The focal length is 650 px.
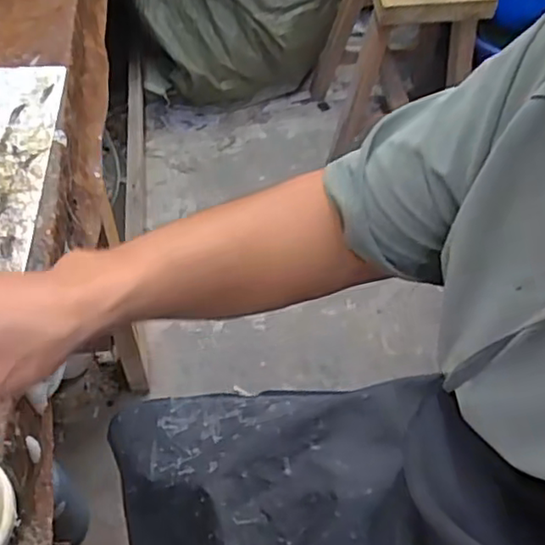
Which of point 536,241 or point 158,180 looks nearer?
point 536,241

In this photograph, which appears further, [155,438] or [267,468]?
[155,438]

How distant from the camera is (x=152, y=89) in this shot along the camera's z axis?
58.14 inches

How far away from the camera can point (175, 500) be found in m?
0.612

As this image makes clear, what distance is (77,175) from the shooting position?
66.3 cm

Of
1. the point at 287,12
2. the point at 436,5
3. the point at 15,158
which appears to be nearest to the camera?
the point at 15,158

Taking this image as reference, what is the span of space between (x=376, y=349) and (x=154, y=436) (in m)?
0.665

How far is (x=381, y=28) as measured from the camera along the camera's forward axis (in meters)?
1.169

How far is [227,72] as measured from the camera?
150.8 cm

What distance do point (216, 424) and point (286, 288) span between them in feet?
0.886

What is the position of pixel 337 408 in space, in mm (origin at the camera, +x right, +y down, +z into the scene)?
(55, 122, 603)

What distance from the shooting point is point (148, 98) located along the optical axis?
156.1 centimetres

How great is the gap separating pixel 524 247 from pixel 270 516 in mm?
365

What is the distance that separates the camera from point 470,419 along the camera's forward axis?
34.5 cm

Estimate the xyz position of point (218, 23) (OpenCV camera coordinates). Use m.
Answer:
(-0.123, -0.544, 1.389)

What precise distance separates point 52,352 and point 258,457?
0.327 metres

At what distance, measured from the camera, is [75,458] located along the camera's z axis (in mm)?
1091

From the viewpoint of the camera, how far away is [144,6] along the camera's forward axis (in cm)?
135.8

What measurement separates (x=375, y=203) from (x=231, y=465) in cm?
30.0

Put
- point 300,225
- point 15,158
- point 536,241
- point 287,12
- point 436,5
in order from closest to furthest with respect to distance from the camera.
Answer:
point 536,241, point 300,225, point 15,158, point 436,5, point 287,12

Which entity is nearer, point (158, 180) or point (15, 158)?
point (15, 158)

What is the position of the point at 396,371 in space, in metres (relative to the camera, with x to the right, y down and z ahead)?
(0.220, 0.183, 1.255)

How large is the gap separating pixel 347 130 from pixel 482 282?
1085 mm
